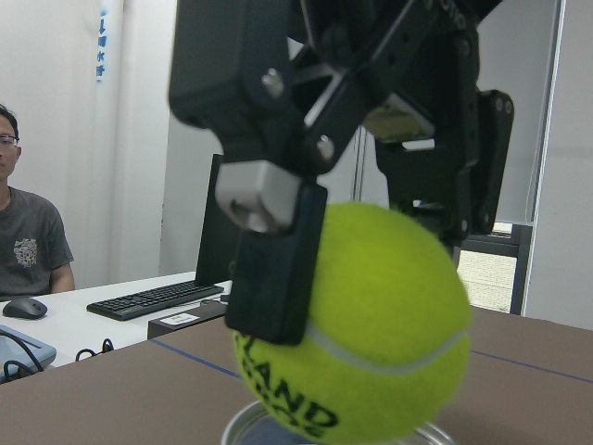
(1) Depth of the ball at 371,324 from the viewer? Measure in mm. Just the number.
Solution: 105
(2) distance camera the spot at pixel 122,322
Measure in mm. Just the number.
Solution: 1110
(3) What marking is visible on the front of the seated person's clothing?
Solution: There is a light-coloured graphic print on the chest.
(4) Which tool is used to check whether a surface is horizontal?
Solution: A spirit level
(5) How far off is the spot at pixel 59,110 from whoever took this picture? Measure in mm. Just the number.
Solution: 2341
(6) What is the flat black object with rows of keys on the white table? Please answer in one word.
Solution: Keyboard
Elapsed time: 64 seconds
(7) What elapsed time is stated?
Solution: 64 seconds
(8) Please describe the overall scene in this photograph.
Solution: A dark robotic gripper holds a bright yellow-green tennis ball above a brown surface, with a round, clear-rimmed object beneath it. In the background, a person wearing glasses sits near a white table that holds a computer mouse, a keyboard and a monitor. The room has pale walls.
